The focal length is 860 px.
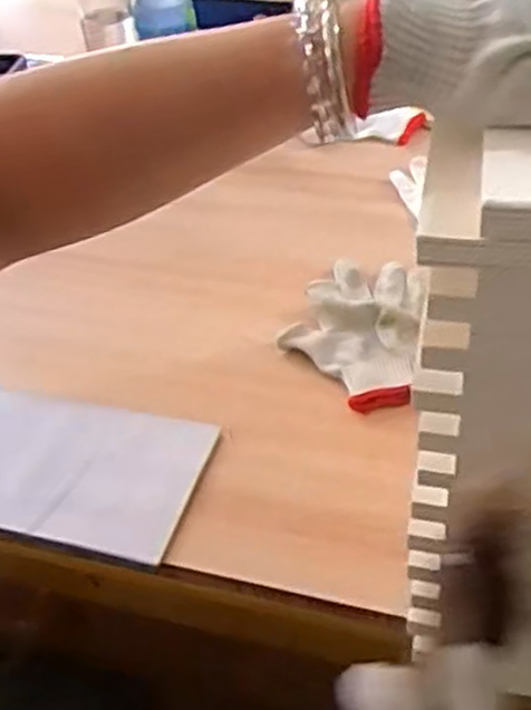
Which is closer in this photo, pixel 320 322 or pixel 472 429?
pixel 472 429

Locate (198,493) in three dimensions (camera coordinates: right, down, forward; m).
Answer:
(-0.047, 0.097, 0.609)

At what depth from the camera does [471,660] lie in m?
0.348

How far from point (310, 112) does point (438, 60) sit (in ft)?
0.185

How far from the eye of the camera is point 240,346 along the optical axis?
2.400ft

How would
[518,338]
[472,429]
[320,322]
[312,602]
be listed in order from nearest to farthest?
[518,338] < [472,429] < [312,602] < [320,322]

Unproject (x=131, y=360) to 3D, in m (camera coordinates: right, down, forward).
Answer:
(-0.112, 0.004, 0.728)

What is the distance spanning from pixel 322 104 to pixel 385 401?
0.347 meters

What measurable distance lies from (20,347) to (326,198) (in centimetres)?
35.2

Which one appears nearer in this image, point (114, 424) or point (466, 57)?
point (466, 57)

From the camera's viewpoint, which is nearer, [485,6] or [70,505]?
[485,6]

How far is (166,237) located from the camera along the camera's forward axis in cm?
87.0

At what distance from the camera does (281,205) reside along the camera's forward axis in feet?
2.967

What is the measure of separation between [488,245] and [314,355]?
0.406m

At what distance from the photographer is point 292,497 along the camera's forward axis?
0.603 metres

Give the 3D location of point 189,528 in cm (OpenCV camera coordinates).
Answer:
(-5.1, 11.6, 58.7)

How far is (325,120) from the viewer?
0.356 m

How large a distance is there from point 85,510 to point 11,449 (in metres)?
0.096

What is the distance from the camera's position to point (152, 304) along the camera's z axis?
790 millimetres

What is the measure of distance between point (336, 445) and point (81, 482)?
184 millimetres

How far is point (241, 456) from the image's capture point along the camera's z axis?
0.631 metres

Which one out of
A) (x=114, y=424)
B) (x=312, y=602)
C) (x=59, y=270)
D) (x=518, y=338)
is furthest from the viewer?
(x=59, y=270)

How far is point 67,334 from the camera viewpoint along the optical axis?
76.2 centimetres
